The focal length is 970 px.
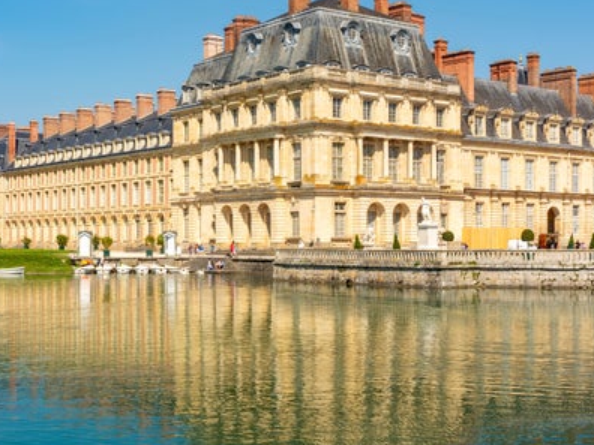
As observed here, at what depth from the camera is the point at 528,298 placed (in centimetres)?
4223

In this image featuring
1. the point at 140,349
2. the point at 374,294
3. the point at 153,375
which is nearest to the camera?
the point at 153,375

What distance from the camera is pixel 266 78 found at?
216 ft

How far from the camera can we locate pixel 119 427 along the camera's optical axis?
51.4ft

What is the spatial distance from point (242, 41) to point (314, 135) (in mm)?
12359

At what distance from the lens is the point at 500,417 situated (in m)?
16.6

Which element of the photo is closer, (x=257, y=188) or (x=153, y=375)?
(x=153, y=375)

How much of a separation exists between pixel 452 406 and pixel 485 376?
137 inches

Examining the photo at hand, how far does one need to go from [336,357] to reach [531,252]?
25423 mm

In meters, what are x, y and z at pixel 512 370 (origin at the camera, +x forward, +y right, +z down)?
(21.55, 4.76, 3.29)

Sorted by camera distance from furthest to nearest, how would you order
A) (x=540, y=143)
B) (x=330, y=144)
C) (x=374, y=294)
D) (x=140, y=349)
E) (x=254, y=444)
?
(x=540, y=143) → (x=330, y=144) → (x=374, y=294) → (x=140, y=349) → (x=254, y=444)

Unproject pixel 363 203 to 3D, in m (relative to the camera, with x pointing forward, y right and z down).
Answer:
(63.43, 4.34, -1.27)

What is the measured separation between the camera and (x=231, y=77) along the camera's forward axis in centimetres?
7032

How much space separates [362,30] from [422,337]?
135 feet

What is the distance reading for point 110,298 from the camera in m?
42.1

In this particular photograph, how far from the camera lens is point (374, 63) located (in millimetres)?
65212

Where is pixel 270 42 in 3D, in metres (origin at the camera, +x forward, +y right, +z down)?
(67.46, -1.83, -12.46)

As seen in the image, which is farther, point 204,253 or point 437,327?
point 204,253

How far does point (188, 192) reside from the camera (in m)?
77.9

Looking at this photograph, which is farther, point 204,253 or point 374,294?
point 204,253

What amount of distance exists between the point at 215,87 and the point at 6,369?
51.3m

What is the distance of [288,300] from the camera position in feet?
136

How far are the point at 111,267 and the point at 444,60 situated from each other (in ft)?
96.6
